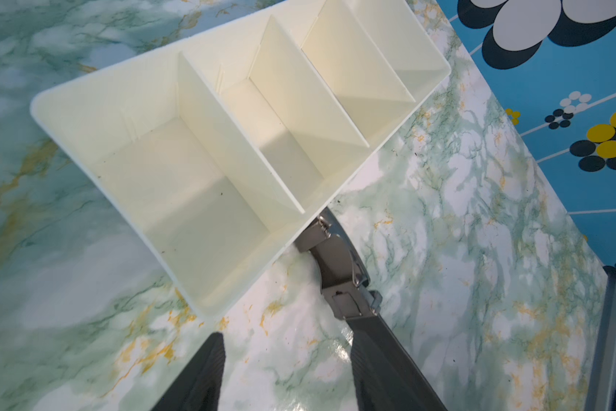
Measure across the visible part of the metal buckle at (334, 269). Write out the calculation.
Real size ~ 3.5 cm
Opposite edges: (321, 277), (359, 256)
Size in the image = sqrt((359 - 321)**2 + (277 - 256)**2) = 43 px
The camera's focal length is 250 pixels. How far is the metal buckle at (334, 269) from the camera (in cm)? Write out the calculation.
Depth = focal length * real size / size in the image = 250 * 3.5 / 43 = 20.3 cm
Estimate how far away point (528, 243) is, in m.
0.36
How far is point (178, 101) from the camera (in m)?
0.18
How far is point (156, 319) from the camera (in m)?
0.16
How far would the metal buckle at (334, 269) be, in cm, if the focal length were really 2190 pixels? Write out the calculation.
Depth = focal length * real size / size in the image = 2190 * 3.5 / 43 = 178.3 cm
